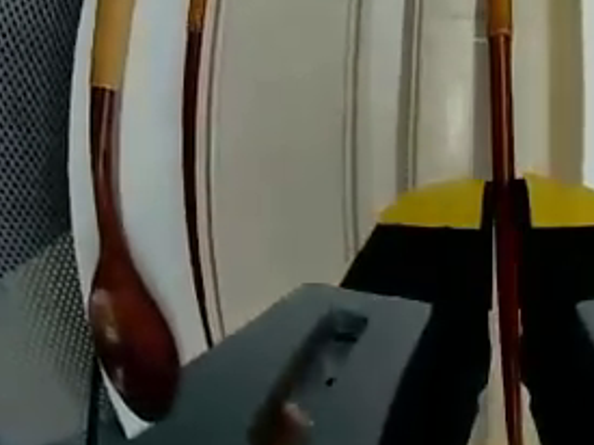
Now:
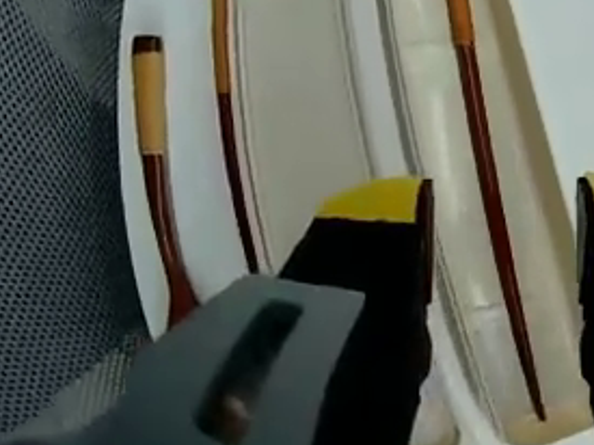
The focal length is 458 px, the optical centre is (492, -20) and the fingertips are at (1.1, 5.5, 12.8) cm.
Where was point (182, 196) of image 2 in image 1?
[129, 138]
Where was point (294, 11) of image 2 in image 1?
out of view
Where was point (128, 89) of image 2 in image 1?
[92, 3]
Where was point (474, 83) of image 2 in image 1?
[504, 82]
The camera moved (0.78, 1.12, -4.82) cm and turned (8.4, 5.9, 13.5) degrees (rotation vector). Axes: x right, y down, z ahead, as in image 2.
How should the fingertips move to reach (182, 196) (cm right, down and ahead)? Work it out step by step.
In image 1: (129, 138)
Lens distortion: too large to triangulate
Depth ≈ 14.2 cm
Right of the camera ≈ -12.9 cm
Down from the camera ≈ 9.0 cm
From the fingertips = (right, down, depth) − fingertips = (-12.9, 9.0, 14.2) − (1.1, 5.5, 12.8) = (-14.0, 3.5, 1.4) cm
Between the fingers? no
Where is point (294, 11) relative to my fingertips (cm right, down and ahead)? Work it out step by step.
In image 1: out of view, so can't triangulate
Depth ≈ 19.4 cm
Right of the camera ≈ -9.0 cm
Down from the camera ≈ 1.4 cm
From the fingertips = (right, down, depth) − fingertips = (-9.0, 1.4, 19.4) − (1.1, 5.5, 12.8) = (-10.1, -4.1, 6.6) cm
Between the fingers? no
